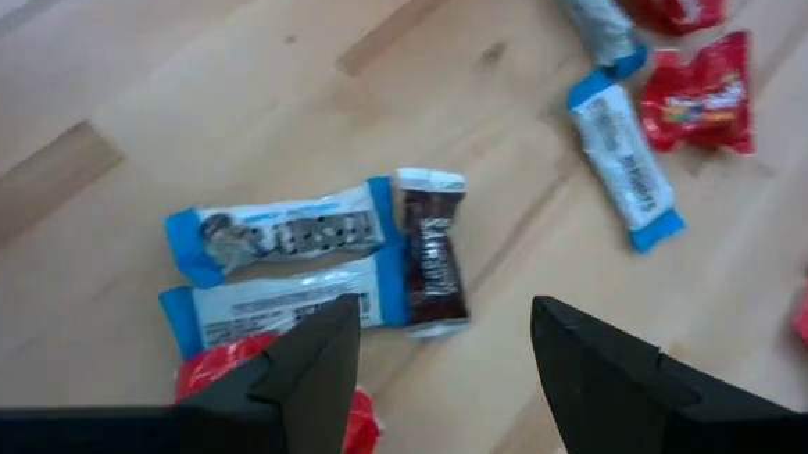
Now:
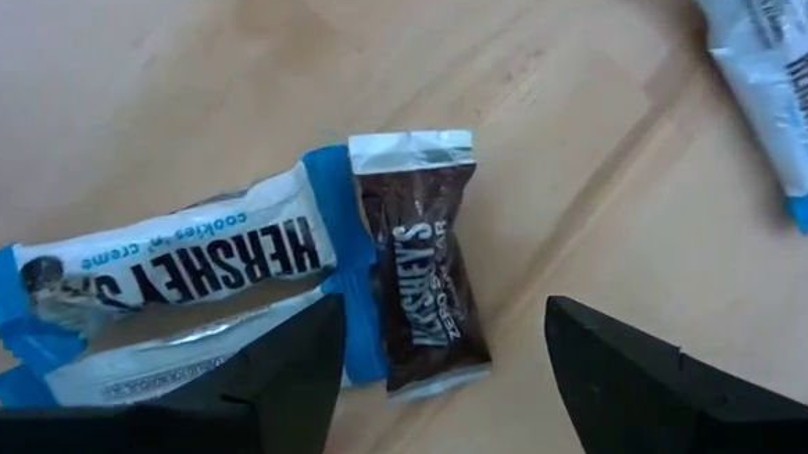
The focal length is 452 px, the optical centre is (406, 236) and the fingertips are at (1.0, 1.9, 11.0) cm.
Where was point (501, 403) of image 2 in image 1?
[476, 347]
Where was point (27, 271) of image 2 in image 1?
[207, 221]
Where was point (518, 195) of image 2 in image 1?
[485, 217]
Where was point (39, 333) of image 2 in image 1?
[199, 267]
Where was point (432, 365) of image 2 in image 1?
[437, 311]
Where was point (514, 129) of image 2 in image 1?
[483, 180]
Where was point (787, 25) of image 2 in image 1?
[618, 141]
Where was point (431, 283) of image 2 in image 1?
[439, 254]
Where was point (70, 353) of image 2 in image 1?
[213, 282]
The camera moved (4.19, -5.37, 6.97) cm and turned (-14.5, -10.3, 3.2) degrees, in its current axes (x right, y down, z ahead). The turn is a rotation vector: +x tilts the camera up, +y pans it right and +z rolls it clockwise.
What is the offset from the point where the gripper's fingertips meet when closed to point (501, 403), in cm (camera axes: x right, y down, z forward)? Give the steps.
In image 1: (476, 347)
Lens distortion: small
With the camera's turn undone = (476, 347) rotated by (14.5, 10.3, -3.2) degrees = (563, 226)
Parallax in y = 226 - 403 = -177 px
Pixels from centre = 226 - 236 = -10 px
Depth = (focal length * move down - pixels from centre * move ahead) / parallax = (452 * (-5.37) - (-10) * 6.97) / (-177) = (-2427.24 - (-69.7)) / (-177) = -2357.54 / (-177) = 13.3 cm
Right of the camera = (x - centre x) * depth / focal length = (501 - 406) * 13.3 / 452 = 2.8 cm
Down from the camera = (y - centre y) * depth / focal length = (403 - 236) * 13.3 / 452 = 4.9 cm
Offset = (right, down, depth) - fingertips = (2.8, 4.9, 13.3) - (1.0, 1.9, 11.0) = (1.8, 3.0, 2.3) cm
Would the fingertips close on that exact spot? no
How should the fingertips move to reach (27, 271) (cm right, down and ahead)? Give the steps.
In image 1: (207, 221)
Lens distortion: small
With the camera's turn undone = (207, 221) rotated by (14.5, 10.3, -3.2) degrees = (289, 116)
Parallax in x = 289 - 27 = 262 px
Pixels from centre = 289 - 406 = -117 px
Depth = (focal length * move right - pixels from centre * move ahead) / parallax = (452 * 4.19 - (-117) * 6.97) / 262 = (1893.88 - (-815.49)) / 262 = 2709.37 / 262 = 10.3 cm
Right of the camera: about -8.8 cm
Down from the camera: about 0.8 cm
Offset = (right, down, depth) - fingertips = (-8.8, 0.8, 10.3) - (1.0, 1.9, 11.0) = (-9.8, -1.1, -0.7) cm
Would the fingertips close on that exact spot? no
